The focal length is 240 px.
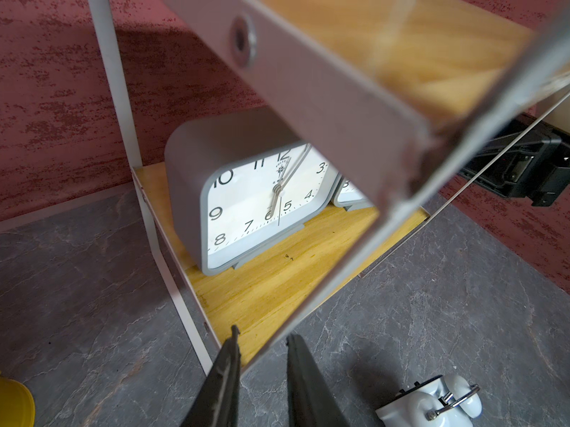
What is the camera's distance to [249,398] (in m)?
0.280

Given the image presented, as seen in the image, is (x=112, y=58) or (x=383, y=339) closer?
(x=112, y=58)

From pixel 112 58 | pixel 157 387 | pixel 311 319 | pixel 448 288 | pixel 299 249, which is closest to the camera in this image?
pixel 112 58

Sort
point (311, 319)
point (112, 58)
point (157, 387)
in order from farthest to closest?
point (311, 319), point (157, 387), point (112, 58)

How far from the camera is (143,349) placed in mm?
273

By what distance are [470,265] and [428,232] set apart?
0.315 feet

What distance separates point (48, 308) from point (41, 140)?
20.7cm

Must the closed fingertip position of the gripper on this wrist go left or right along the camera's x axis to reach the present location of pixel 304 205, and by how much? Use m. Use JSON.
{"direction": "right", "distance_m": 0.026}

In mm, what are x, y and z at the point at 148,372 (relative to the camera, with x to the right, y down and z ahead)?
(-157, 171, 262)

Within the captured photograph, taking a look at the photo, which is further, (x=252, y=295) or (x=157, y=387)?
(x=157, y=387)

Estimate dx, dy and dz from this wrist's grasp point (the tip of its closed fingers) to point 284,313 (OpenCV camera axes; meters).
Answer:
(0.007, 0.023, 0.093)

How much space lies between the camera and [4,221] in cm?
31.2

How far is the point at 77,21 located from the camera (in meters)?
0.247

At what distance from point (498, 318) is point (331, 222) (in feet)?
1.430

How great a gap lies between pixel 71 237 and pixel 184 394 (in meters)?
0.259

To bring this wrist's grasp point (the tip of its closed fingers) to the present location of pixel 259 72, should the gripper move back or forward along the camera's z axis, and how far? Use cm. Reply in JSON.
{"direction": "back", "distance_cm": 3.7}

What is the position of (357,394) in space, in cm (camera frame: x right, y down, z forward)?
(9.2, 21.9, 32.1)

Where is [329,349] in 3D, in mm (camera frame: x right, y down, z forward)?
(61, 178, 344)

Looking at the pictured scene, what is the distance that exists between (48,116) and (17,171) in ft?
0.293

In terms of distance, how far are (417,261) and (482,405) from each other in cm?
21.4

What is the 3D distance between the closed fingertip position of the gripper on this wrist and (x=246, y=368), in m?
0.083

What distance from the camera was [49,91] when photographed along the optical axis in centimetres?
26.9

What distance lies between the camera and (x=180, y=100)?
398mm

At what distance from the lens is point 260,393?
0.287 meters

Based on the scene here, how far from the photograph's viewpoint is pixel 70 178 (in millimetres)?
351

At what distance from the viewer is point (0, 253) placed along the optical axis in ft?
0.919

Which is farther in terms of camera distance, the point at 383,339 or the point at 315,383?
the point at 383,339
